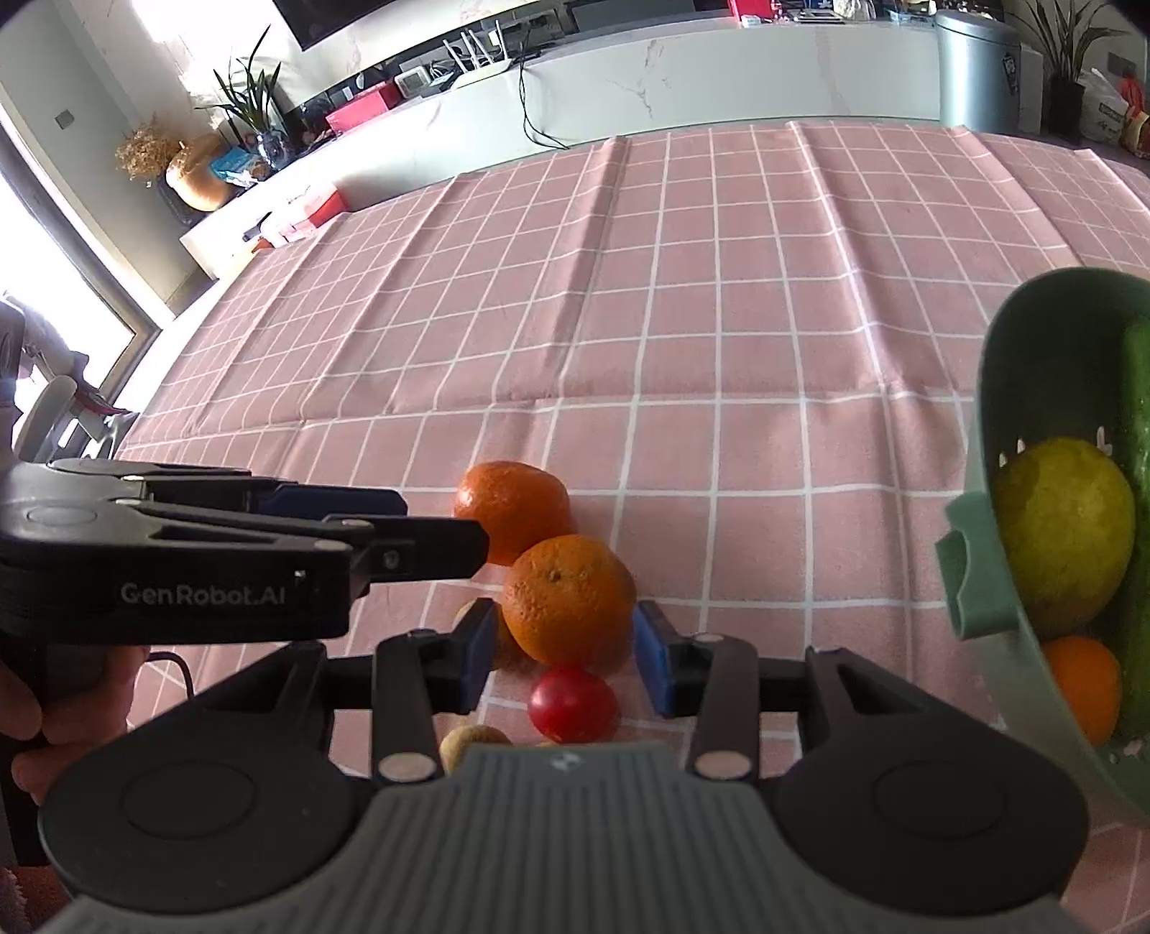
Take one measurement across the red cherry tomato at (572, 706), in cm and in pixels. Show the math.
Actual span ≈ 3.0 cm
Edge pixels: (527, 706), (619, 706)
Apparent span = 619 - 527 = 92 px
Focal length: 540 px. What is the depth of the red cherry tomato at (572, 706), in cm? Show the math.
Depth = focal length × actual span / apparent span = 540 × 3.0 / 92 = 17.6 cm
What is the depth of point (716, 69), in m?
1.14
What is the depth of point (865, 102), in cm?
109.0
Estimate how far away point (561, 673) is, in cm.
17.2
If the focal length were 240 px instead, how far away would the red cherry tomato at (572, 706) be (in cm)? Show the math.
Depth = focal length × actual span / apparent span = 240 × 3.0 / 92 = 7.8 cm
